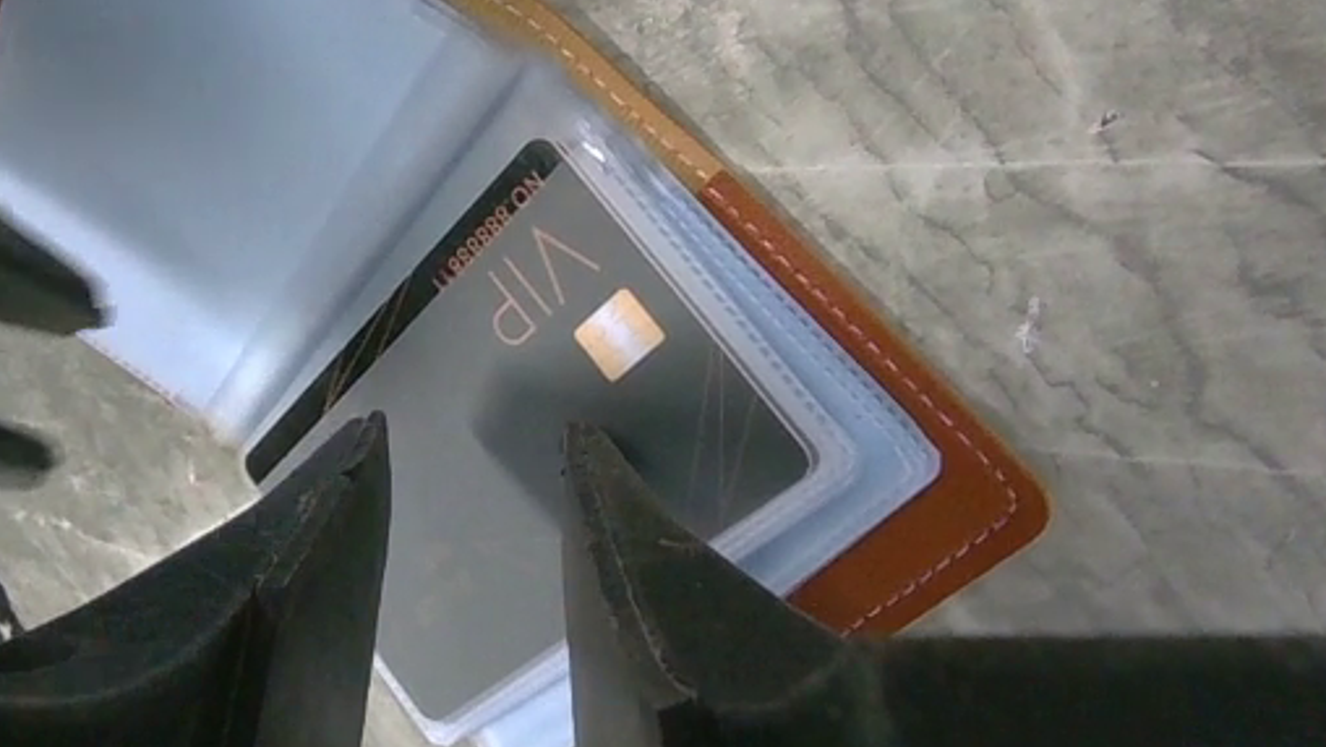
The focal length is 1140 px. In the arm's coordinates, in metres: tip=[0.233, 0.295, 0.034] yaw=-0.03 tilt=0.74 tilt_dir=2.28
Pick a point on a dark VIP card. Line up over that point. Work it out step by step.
Dark VIP card: pixel (536, 335)
Spot straight below the gripper: (517, 411)
Offset right in the picture ≈ 0.003 m
Offset up in the picture ≈ 0.011 m
Picture right, in the arm's axes = (cos(yaw), sin(yaw)) = (cos(-0.03), sin(-0.03)) = (1.000, -0.030)
Picture up, in the arm's axes = (-sin(yaw), cos(yaw)) = (0.030, 1.000)
Move = offset right × picture right + offset up × picture up = 0.003 × (1.000, -0.030) + 0.011 × (0.030, 1.000) = (0.003, 0.011) m
Target = tip + move = (0.233, 0.295) + (0.003, 0.011) = (0.236, 0.306) m
Distance to move = √(0.003² + 0.011²) = 0.011 m
Lined up already (within 0.02 m)? 0.011 < 0.02, so yes
